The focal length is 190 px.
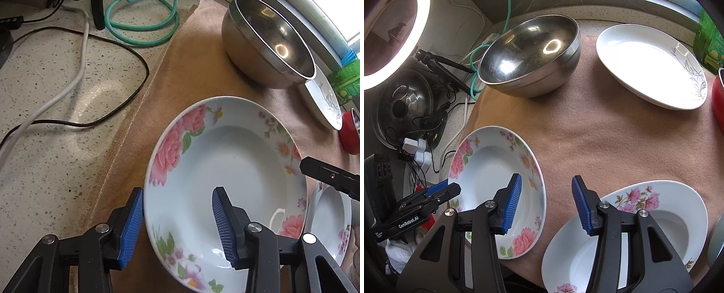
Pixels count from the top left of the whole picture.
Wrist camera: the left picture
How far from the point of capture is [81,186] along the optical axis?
0.507 ft

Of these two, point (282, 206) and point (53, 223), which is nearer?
point (53, 223)

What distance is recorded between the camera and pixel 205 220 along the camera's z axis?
15.5 cm

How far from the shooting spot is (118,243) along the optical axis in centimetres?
7.0

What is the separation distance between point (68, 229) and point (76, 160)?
6.6 centimetres

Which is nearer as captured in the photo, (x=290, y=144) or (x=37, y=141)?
(x=37, y=141)

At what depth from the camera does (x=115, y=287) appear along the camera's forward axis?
0.115 metres

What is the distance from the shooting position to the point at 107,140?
0.176 meters

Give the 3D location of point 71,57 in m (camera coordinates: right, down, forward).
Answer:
(-0.131, -0.106, 0.182)

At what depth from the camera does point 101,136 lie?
0.174m

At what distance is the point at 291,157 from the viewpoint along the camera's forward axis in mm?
183

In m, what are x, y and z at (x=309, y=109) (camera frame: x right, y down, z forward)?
(0.221, -0.062, 0.262)

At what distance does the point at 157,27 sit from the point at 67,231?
280mm

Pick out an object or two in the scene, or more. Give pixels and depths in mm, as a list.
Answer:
- rose-patterned plate (226, 181): 173 mm
- cloth (193, 62): 198 mm

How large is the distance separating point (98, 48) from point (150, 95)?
0.113m

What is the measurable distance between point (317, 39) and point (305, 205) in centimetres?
47.8

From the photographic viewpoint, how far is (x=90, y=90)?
0.181 meters

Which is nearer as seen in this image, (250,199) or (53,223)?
(53,223)
